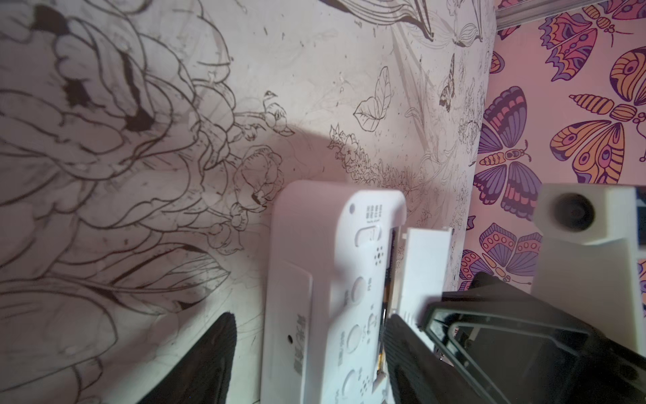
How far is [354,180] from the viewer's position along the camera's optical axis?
0.593 feet

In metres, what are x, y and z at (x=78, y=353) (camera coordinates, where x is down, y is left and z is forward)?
(0.048, 0.076, 0.074)

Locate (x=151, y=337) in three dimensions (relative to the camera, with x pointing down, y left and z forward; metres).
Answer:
(0.051, 0.063, 0.089)

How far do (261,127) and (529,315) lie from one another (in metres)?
0.174

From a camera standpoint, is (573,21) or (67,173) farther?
(573,21)

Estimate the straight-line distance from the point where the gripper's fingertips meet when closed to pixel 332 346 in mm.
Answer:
13

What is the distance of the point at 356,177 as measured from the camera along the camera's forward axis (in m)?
0.183

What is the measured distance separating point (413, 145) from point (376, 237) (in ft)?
0.604

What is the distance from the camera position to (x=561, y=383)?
0.119 metres

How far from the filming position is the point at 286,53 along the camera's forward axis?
12.0cm

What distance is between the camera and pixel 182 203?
9.1 cm

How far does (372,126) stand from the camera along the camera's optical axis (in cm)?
19.1

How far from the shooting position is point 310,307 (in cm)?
9.8

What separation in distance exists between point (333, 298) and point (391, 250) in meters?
0.055

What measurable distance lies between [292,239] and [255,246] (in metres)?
0.025

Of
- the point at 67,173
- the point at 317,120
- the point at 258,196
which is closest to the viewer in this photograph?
the point at 67,173

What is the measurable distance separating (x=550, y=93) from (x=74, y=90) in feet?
2.741

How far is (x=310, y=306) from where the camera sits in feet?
0.321

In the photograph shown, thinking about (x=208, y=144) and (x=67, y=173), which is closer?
(x=67, y=173)

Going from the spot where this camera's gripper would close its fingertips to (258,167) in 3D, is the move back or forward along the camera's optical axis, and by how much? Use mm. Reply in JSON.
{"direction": "forward", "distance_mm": 20}

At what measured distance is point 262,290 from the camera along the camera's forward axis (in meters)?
0.126

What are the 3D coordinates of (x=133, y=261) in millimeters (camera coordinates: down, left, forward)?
(21, 64, 82)

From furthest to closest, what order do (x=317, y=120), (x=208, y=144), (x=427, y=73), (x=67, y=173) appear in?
(x=427, y=73) → (x=317, y=120) → (x=208, y=144) → (x=67, y=173)

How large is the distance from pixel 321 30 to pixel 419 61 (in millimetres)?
166

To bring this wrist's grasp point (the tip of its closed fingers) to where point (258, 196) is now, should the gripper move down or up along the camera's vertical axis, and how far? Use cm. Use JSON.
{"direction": "up", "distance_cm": 5.1}

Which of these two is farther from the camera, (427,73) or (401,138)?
(427,73)

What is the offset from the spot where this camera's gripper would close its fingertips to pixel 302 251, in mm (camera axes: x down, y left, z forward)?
(-28, 4, 6)
